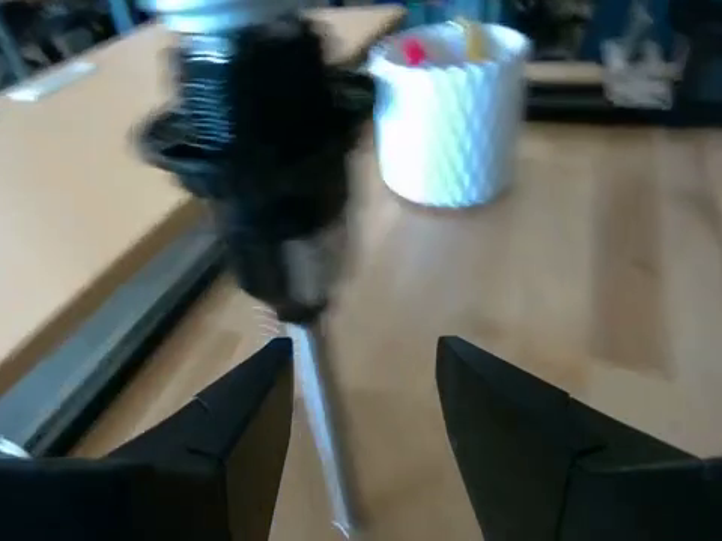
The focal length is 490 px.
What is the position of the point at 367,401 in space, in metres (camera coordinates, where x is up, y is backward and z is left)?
(-0.078, -0.290, -0.003)

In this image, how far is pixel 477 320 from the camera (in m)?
0.33

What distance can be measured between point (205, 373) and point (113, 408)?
62mm

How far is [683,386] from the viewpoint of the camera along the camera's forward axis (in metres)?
0.28

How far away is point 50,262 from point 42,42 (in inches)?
125.57

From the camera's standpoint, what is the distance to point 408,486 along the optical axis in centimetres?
24.9

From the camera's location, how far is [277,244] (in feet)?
0.34

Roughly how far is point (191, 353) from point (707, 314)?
1.103 ft

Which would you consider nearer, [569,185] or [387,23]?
[569,185]

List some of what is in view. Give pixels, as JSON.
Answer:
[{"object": "thin metal stem", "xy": [319, 404]}]

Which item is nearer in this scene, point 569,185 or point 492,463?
point 492,463

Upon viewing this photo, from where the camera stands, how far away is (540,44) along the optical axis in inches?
107.60

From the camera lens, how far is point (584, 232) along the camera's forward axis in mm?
390

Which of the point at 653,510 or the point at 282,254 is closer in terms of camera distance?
the point at 653,510

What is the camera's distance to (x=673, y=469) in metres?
0.05

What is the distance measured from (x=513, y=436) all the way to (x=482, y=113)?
13.30 inches

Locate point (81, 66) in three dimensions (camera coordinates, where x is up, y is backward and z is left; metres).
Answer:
(0.462, -1.058, 0.633)

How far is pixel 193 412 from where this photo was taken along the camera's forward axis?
0.07m
